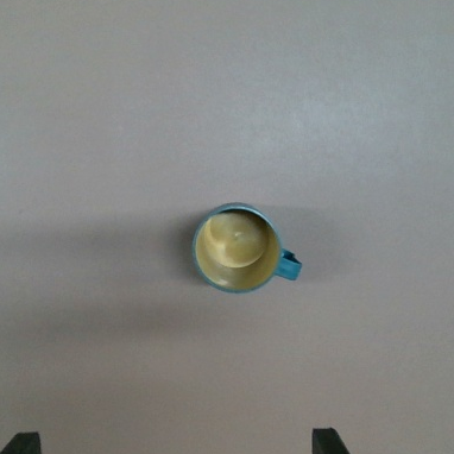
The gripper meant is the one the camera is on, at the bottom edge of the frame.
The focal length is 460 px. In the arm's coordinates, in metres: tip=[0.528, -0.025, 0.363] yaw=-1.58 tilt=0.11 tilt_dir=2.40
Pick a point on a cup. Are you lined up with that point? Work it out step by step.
Cup: pixel (237, 248)
Spot straight below the gripper: (221, 258)
Gap right in the picture ~ 0.017 m
Gap up in the picture ~ 0.011 m
Picture right, in the arm's axes = (cos(yaw), sin(yaw)) = (cos(-1.58), sin(-1.58)) = (-0.009, -1.000)
Picture up, in the arm's axes = (-sin(yaw), cos(yaw)) = (1.000, -0.009)
Move = gap right * picture right + gap up * picture up = 0.017 * (-0.009, -1.000) + 0.011 * (1.000, -0.009) = (0.011, -0.017) m
New position = tip + move = (0.528, -0.025) + (0.011, -0.017) = (0.539, -0.042) m
Distance to move = sqrt(0.011**2 + (-0.017)**2) = 0.02025 m
Lined up (within 0.02 m)? 0.02025 >= 0.02, so no
